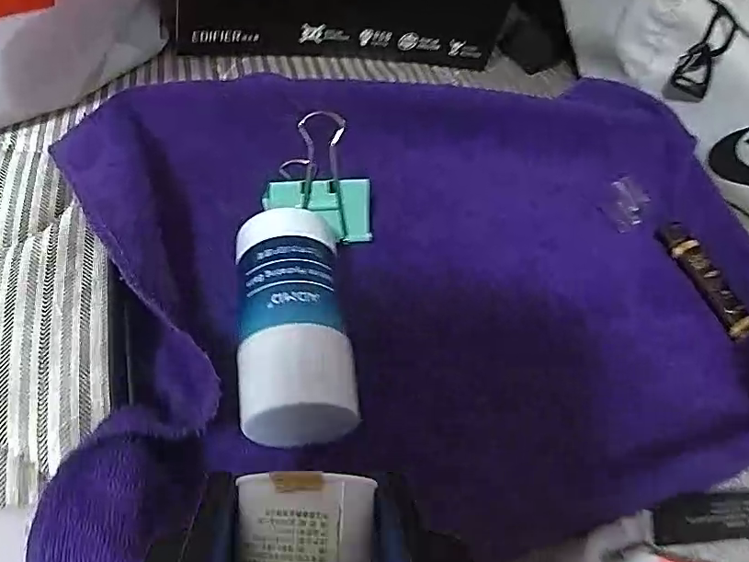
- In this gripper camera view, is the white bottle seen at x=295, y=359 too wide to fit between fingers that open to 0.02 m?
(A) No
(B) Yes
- B
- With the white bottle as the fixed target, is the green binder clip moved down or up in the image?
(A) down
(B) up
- A
